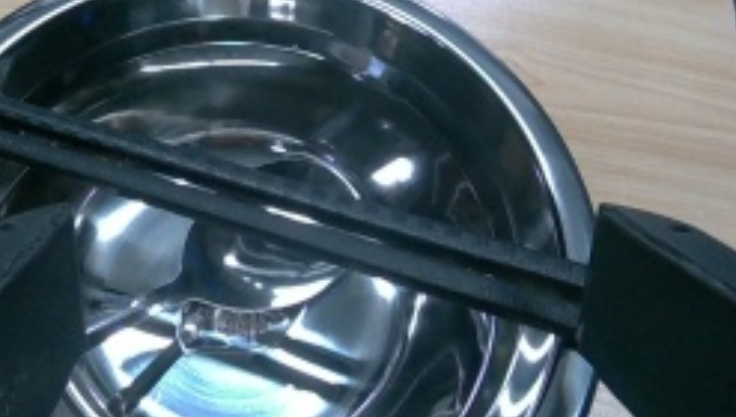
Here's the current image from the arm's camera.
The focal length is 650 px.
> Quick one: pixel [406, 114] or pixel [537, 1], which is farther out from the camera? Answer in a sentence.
Between pixel [537, 1] and pixel [406, 114], the greater distance from the camera belongs to pixel [537, 1].
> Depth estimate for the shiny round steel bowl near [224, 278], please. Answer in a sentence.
The camera's distance to the shiny round steel bowl near [224, 278] comes out to 14.9 centimetres.
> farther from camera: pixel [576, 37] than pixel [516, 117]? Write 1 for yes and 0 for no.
1
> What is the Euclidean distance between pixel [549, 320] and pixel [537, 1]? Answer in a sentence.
A string stretched from pixel [549, 320] to pixel [537, 1] would measure 16.0 centimetres.
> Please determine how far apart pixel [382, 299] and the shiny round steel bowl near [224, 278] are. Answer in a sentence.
The distance separating pixel [382, 299] and the shiny round steel bowl near [224, 278] is roughly 3.8 centimetres.
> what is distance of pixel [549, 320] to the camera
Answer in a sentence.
From the viewpoint of this photo, pixel [549, 320] is 10.1 centimetres away.
